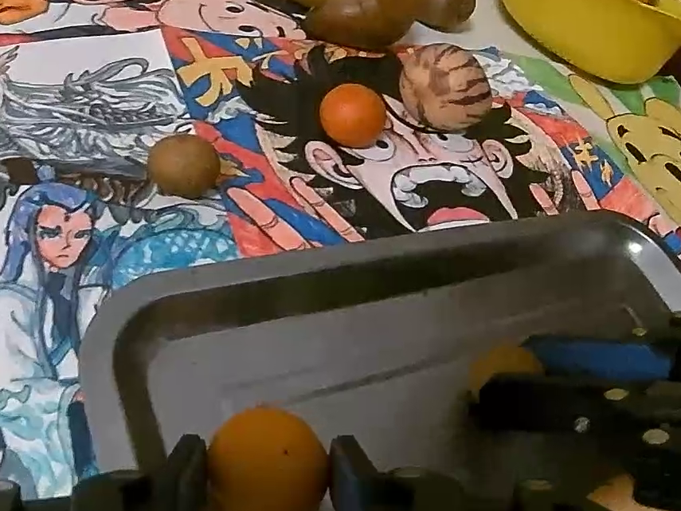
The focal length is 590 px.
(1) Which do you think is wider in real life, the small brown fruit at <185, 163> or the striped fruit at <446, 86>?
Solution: striped fruit
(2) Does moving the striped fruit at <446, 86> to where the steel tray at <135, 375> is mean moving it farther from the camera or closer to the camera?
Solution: closer
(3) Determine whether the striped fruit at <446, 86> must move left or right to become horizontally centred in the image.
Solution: left
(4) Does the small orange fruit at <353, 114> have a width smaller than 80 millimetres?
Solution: Yes.
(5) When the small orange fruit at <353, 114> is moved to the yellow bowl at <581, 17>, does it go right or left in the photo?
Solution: right
